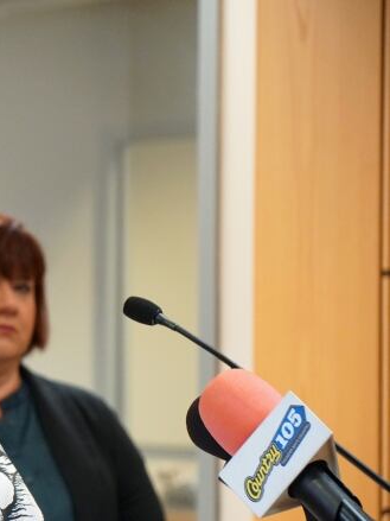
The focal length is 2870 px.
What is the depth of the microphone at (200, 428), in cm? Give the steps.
Edges: (192, 402), (225, 462)
True size across the line of sight: about 5.5 cm
Size in the image = sqrt((225 - 192)^2 + (462 - 402)^2) = 68 px
Distance from the camera = focal length * true size / size in the image = 2870 * 5.5 / 68 = 232.1 cm
